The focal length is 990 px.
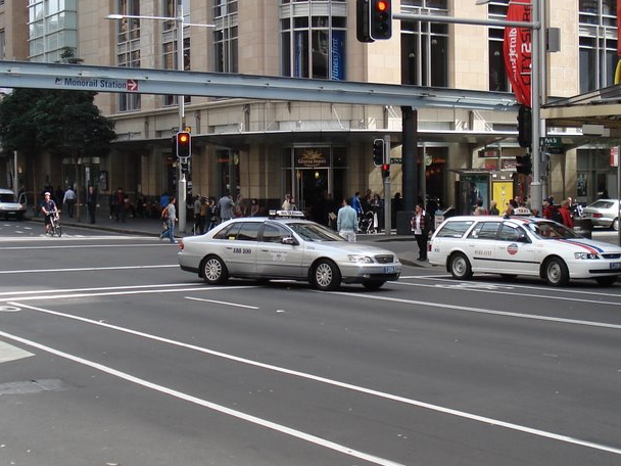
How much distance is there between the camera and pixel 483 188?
44.6 metres

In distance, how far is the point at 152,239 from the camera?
128 ft

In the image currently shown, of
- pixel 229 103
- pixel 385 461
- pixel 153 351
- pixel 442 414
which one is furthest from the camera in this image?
pixel 229 103

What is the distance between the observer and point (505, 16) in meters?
46.0

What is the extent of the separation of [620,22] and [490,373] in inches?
776

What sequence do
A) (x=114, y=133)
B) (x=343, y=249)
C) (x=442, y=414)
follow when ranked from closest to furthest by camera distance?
(x=442, y=414), (x=343, y=249), (x=114, y=133)

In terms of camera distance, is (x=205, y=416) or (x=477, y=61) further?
(x=477, y=61)

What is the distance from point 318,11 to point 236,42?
476cm

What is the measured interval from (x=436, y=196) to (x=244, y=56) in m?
10.8

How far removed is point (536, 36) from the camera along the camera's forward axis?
24009 mm

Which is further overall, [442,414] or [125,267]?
[125,267]

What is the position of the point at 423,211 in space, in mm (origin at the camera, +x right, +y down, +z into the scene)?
(3242, -632, 28464)

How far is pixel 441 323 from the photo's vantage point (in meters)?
15.3

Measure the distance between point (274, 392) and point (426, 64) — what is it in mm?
34923

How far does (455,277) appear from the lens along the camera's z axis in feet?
77.5

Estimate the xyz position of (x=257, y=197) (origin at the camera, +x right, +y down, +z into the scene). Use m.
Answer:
(-2.36, -1.58, 44.56)

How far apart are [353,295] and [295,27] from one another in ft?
84.0

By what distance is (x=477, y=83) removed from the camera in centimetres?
4439

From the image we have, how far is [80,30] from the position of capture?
60.0 metres

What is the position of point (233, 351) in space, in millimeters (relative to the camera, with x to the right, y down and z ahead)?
(-974, 1490, 12635)

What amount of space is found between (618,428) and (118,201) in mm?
44874

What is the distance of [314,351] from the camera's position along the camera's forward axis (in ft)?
41.4

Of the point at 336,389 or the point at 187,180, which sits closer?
the point at 336,389
